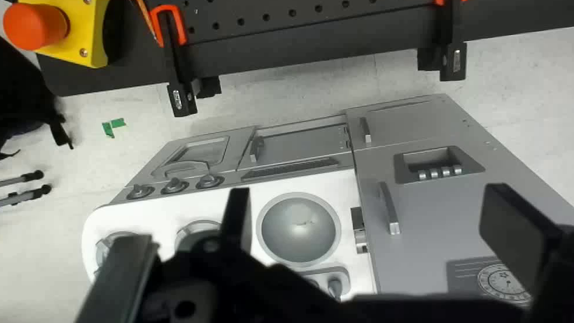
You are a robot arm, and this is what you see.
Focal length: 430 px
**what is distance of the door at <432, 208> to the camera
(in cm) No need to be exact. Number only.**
60

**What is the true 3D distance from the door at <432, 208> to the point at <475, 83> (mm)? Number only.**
683

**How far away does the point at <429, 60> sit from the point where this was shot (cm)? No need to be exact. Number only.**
45

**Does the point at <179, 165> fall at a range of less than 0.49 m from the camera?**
No.

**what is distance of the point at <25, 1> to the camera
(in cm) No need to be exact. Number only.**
41

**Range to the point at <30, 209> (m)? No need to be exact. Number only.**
1.42

